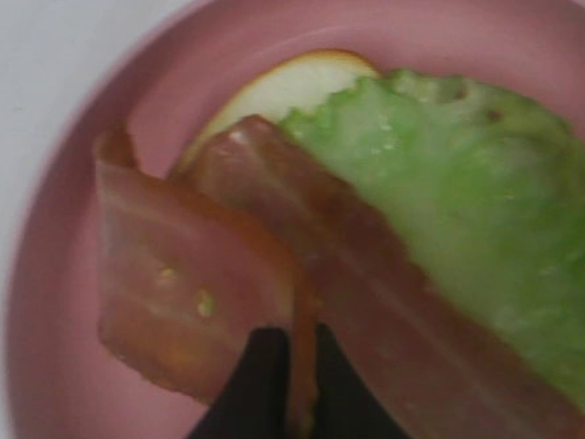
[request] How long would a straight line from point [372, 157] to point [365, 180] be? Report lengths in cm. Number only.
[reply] 0.7
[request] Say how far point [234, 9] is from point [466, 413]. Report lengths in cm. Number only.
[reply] 12.9
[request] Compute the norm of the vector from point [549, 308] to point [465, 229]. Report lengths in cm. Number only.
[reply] 3.0
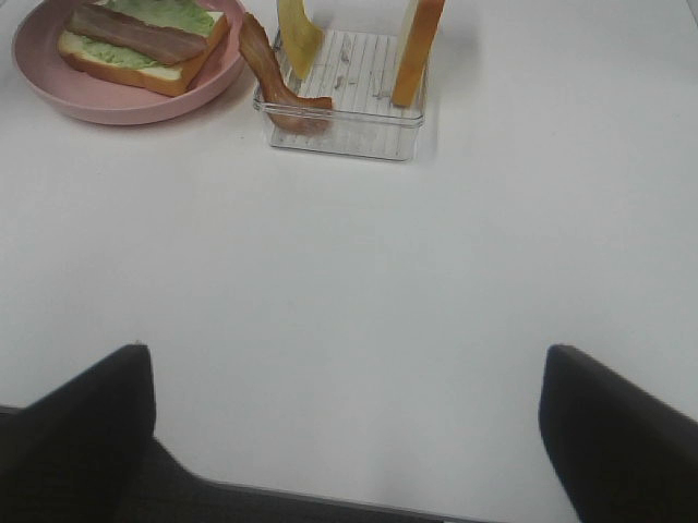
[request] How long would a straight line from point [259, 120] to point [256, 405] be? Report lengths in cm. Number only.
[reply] 24.7
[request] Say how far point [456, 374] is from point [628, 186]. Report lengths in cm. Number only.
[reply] 21.8
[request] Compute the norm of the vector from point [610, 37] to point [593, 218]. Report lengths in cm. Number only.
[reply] 23.9
